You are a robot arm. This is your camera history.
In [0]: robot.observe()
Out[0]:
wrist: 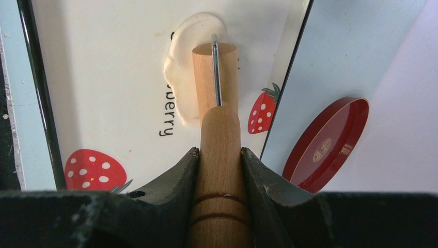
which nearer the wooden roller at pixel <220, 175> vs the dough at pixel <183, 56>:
wooden roller
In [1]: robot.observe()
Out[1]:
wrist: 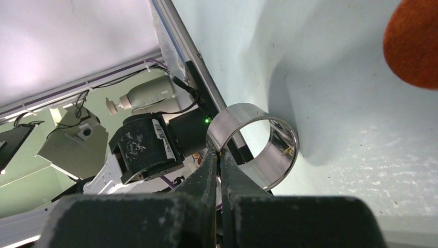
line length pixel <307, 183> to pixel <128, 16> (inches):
19.7
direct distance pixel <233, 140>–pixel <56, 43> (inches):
17.3
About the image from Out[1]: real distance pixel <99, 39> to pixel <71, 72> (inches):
5.2
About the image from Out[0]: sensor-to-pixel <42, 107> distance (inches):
6.3
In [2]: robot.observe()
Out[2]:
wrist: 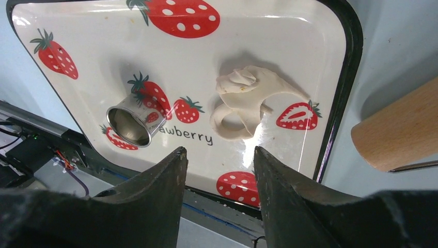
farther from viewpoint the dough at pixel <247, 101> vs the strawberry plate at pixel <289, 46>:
dough
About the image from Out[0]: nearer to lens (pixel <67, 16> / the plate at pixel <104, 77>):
pixel <67, 16>
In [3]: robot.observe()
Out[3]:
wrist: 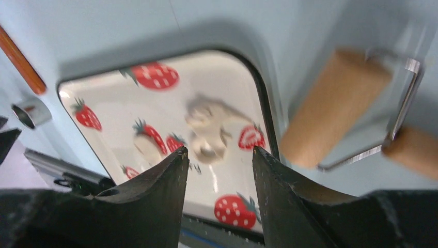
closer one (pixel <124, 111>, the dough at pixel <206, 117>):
dough at pixel <206, 117>
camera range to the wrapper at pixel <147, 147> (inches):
13.3
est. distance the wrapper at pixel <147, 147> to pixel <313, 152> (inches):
9.6
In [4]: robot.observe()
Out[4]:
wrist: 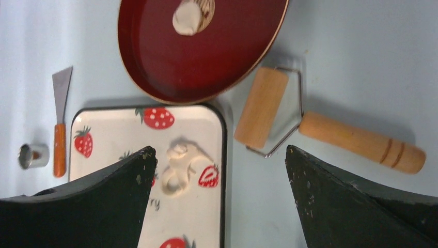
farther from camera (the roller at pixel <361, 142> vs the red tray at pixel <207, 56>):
red tray
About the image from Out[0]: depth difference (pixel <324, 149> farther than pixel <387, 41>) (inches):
3.4
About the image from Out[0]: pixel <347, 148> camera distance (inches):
24.5
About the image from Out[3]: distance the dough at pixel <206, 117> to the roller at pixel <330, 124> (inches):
5.3
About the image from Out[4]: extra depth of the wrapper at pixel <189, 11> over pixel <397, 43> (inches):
4.7
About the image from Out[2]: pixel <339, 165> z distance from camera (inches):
8.7
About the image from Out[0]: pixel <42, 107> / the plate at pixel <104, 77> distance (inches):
1.9
